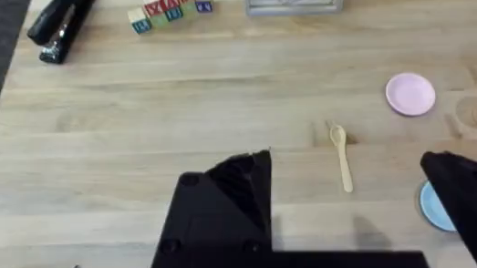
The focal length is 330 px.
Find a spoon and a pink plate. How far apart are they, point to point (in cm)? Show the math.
Spoon: at (338, 135), depth ≈ 53.8 cm
Pink plate: at (411, 95), depth ≈ 55.4 cm
Difference in the image plane ≈ 14.2 cm
Depth difference = 55.4 - 53.8 = 1.6 cm
Straight-line distance = sqrt(difference in the image plane^2 + depth difference^2) = sqrt(14.2^2 + 1.6^2) = 14.3 cm
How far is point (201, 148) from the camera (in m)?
0.540
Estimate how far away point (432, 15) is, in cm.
62.2
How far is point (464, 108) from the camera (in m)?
0.547
